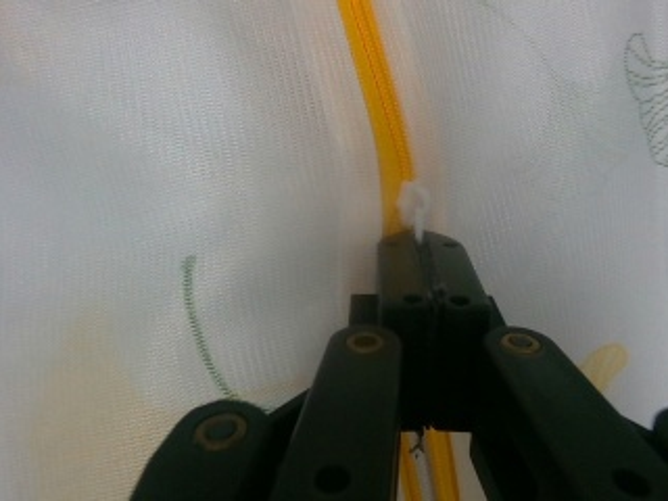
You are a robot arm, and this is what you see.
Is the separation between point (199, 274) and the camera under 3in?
No.
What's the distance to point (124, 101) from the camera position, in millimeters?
Roughly 114mm.
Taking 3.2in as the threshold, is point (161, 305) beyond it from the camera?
Yes.
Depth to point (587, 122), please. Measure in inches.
Roughly 5.0in.
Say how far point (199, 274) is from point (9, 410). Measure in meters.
Roughly 0.053m.
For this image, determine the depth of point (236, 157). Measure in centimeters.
Roughly 9.6cm.
